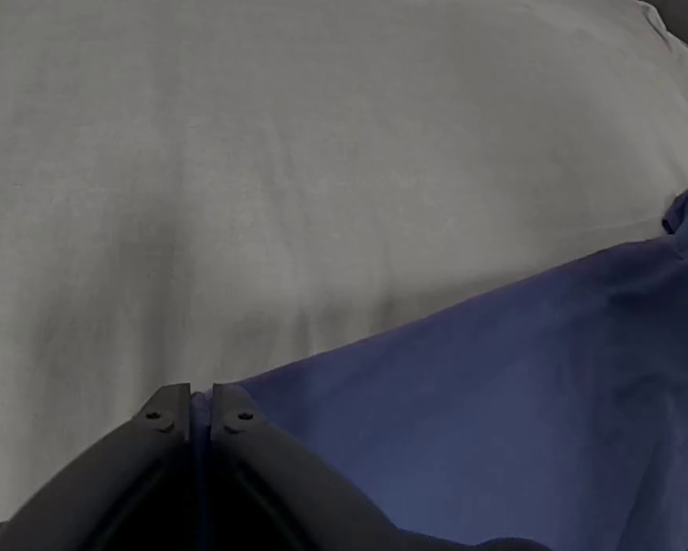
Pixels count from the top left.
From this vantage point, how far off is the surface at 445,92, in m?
I'd say 0.373 meters.
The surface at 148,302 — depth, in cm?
Roughly 20.5 centimeters from the viewpoint.
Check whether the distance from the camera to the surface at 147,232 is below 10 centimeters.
No.
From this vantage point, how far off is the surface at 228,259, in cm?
The camera is 23.1 centimeters from the surface at 228,259.
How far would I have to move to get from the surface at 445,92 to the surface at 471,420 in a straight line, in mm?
~278 millimeters
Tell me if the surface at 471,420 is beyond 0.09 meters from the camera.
Yes.
